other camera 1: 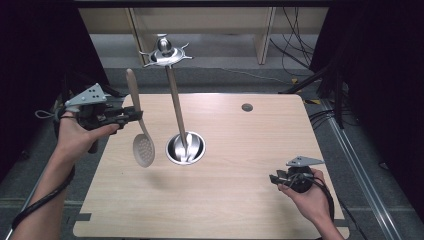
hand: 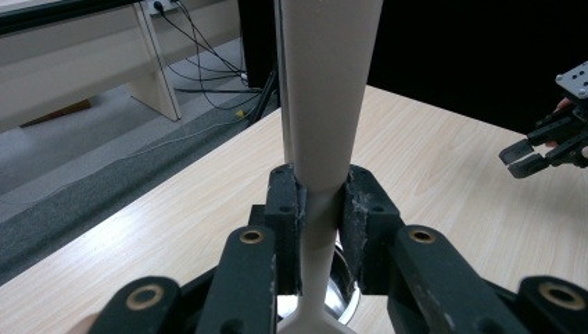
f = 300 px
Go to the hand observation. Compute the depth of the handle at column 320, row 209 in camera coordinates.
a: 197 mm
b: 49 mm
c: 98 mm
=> c
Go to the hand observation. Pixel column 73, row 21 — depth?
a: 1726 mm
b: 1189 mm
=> b
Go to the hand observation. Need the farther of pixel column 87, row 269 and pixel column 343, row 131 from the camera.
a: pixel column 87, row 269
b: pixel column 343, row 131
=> a
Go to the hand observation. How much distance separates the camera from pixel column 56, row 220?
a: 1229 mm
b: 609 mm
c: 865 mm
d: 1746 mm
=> a
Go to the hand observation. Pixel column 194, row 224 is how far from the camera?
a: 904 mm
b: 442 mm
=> b
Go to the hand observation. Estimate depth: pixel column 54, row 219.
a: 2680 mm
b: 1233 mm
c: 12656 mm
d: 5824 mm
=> b
